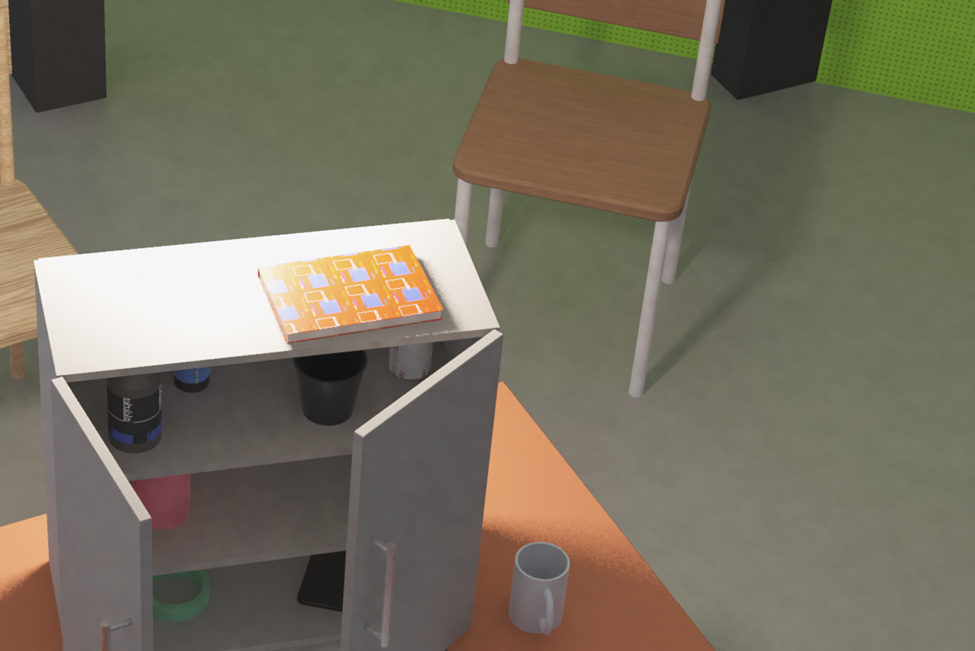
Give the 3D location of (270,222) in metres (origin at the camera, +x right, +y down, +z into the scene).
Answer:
(-0.460, -0.216, 4.990)

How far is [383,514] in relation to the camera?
2751 millimetres

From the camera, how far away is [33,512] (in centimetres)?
426.5

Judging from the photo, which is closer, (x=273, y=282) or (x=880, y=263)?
(x=273, y=282)

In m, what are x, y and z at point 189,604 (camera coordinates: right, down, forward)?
(-0.385, 0.360, 3.047)

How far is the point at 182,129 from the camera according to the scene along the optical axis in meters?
5.23

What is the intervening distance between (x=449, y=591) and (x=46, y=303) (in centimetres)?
63.8

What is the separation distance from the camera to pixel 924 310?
4941mm

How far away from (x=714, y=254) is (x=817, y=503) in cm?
76.9

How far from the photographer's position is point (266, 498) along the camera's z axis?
3.01m

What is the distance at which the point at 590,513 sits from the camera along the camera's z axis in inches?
129.68

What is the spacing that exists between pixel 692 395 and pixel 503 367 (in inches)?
14.94

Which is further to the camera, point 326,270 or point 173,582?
point 173,582

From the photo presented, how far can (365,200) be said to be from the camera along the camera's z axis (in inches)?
199.93

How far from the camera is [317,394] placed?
9.314 ft

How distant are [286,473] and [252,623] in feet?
0.66
